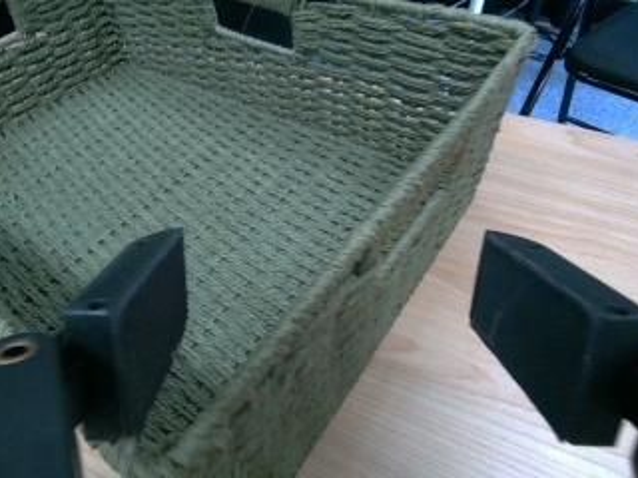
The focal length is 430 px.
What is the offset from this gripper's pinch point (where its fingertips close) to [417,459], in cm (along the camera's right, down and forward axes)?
(4.5, 9.4, 8.9)

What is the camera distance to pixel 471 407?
21.6 cm

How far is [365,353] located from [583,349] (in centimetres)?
14.5

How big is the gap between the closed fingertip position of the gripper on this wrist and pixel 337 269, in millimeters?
19

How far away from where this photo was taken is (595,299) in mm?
74

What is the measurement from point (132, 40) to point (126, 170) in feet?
0.54

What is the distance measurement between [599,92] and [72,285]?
1.71 meters

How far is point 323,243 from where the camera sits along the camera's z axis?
0.28 m

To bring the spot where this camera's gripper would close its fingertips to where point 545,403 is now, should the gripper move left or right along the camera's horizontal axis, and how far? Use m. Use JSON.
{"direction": "right", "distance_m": 0.042}

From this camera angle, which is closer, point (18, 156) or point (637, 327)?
point (637, 327)

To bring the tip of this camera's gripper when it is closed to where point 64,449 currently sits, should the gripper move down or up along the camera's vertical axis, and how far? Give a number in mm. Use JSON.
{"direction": "down", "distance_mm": 17}

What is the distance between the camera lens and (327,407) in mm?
191

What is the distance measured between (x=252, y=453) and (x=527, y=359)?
0.271 feet

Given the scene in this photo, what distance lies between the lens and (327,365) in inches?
6.27

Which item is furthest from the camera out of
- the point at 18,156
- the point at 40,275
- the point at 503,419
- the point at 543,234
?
the point at 18,156

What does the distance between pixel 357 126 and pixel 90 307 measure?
300 mm

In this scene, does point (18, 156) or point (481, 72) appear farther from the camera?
point (18, 156)

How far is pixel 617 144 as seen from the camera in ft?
1.15

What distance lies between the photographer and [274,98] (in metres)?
0.36

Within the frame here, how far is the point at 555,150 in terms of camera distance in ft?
1.13

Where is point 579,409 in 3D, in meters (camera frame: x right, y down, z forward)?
(0.043, 0.029, 0.076)

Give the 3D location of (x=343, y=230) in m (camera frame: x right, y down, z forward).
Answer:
(0.016, -0.006, 0.287)

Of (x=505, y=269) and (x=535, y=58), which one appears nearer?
(x=505, y=269)

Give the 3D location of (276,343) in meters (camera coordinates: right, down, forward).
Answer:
(-0.011, 0.028, 0.113)

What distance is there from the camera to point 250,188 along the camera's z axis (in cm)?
31.4

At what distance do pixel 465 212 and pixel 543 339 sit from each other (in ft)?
0.75

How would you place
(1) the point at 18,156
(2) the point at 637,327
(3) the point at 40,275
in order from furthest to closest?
(1) the point at 18,156 → (3) the point at 40,275 → (2) the point at 637,327
